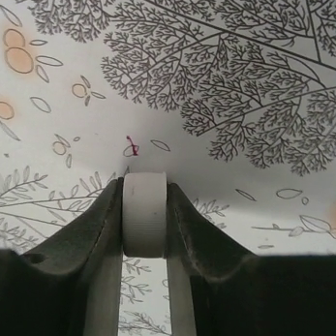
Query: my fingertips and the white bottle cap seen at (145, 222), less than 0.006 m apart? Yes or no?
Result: No.
